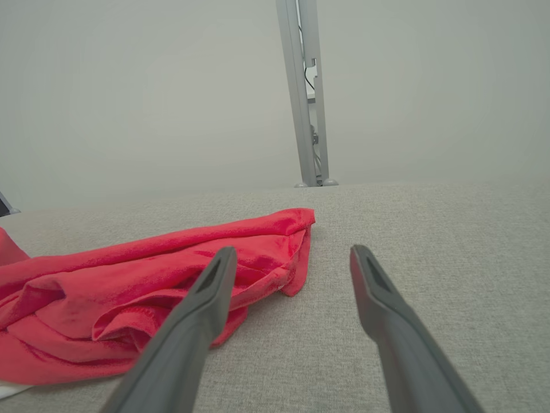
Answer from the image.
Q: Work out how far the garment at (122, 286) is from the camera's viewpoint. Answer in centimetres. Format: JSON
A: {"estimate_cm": 17}
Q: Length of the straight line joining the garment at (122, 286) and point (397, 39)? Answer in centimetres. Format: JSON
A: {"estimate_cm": 61}
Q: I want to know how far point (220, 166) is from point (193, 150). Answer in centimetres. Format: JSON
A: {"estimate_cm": 8}
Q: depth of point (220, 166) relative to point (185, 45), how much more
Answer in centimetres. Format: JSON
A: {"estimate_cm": 12}
